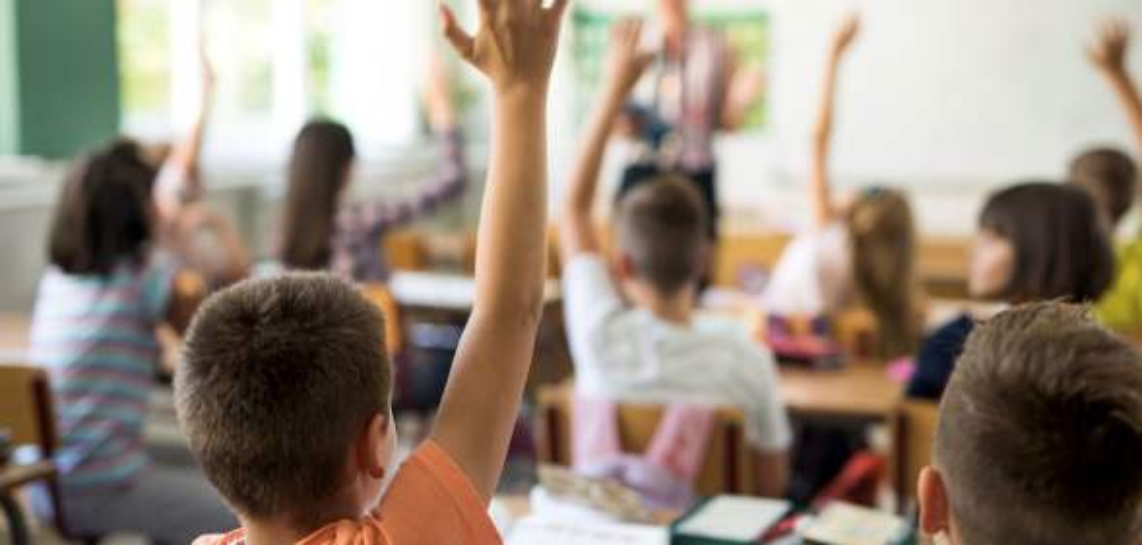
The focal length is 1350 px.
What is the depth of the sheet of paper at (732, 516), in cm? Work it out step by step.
Edges: (673, 535), (791, 507)
Physical size ≈ 17.1 cm
Size in pixels = sqrt((791 - 673)^2 + (535 - 507)^2) = 121 px
Distance from the camera = focal length * physical size / size in pixels = 1350 * 17.1 / 121 = 190.8 cm
